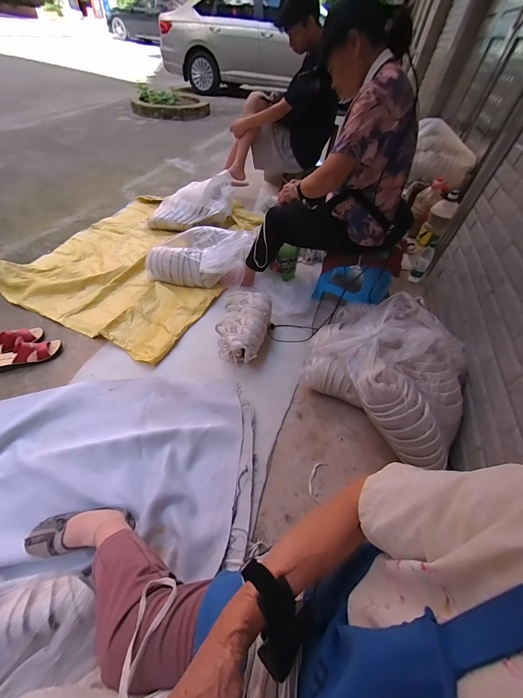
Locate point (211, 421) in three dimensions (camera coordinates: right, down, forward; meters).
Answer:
(-0.166, 0.240, 0.949)

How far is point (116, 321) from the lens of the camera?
1206 mm

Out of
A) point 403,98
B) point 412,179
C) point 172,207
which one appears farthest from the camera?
point 412,179

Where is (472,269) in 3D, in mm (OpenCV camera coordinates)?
(925, -350, 1256)

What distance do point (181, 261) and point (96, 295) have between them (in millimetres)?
430

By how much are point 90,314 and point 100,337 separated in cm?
15.2

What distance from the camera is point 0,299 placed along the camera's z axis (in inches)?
53.00

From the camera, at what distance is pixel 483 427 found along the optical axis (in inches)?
34.05

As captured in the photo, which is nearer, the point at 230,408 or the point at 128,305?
the point at 230,408

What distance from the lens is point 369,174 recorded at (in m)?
0.99

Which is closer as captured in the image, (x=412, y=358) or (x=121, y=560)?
(x=121, y=560)

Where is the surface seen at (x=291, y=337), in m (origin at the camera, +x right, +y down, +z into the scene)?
(0.129, -0.052, 1.242)

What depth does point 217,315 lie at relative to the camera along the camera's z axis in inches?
51.35

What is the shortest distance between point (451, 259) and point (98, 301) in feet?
5.85

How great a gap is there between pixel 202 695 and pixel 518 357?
100.4cm

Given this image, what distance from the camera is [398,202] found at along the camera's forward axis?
1083 mm

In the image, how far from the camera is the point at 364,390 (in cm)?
85.5

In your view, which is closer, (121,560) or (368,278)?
(121,560)

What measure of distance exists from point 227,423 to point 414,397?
1.890 ft

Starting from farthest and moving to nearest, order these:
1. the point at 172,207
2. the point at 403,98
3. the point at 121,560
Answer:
the point at 172,207
the point at 403,98
the point at 121,560

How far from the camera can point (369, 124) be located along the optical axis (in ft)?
2.93

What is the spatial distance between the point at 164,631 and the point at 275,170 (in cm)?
266.1

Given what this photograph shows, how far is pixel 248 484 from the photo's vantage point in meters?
0.84
